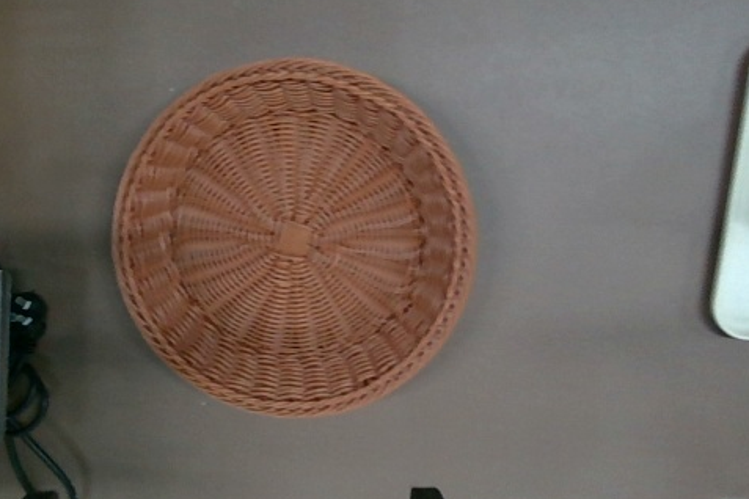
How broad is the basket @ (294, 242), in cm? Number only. 28.9
